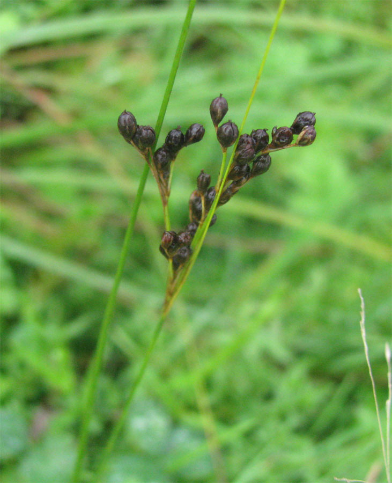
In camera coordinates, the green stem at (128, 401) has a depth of 0.082 m.
